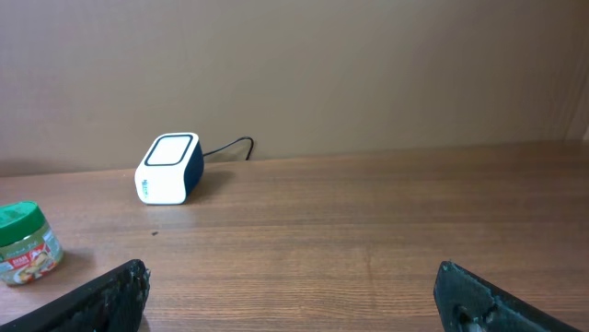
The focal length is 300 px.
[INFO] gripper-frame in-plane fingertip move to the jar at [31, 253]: Left by 31.5 centimetres, then down by 17.3 centimetres
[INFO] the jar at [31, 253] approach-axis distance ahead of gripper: 20.6 centimetres
